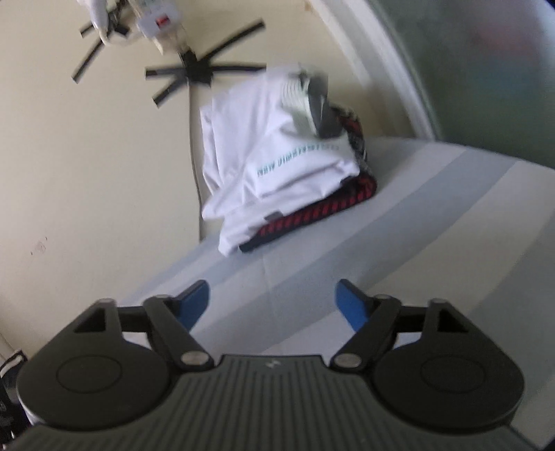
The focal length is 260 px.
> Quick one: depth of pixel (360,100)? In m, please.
About 0.425 m from the camera.
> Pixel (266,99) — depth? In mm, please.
I'd say 280 mm.
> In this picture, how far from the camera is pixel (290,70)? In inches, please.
10.4 in from the camera.
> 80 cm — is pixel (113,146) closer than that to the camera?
yep
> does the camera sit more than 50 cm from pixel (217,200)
nope
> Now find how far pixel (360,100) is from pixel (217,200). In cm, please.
Looks like 33.4 cm.
